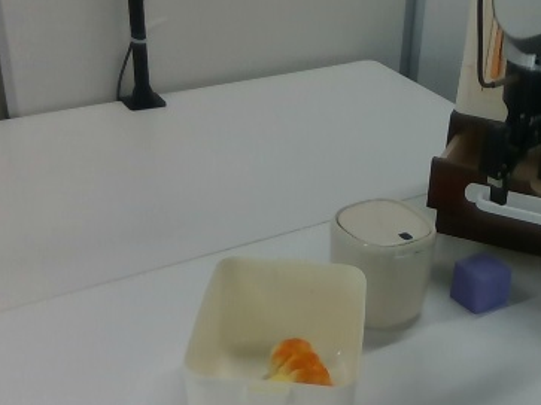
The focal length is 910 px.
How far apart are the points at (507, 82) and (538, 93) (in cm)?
4.1
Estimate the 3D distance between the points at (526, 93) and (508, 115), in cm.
3.7
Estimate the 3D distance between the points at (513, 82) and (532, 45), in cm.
15.9
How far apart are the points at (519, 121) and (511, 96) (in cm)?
2.9
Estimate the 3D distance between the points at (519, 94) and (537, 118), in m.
0.048
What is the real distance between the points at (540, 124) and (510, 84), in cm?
6.8
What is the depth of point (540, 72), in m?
0.993
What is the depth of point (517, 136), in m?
1.031
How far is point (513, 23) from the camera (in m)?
0.837
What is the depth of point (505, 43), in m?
0.991
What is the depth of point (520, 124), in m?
1.022
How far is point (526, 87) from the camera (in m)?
0.995
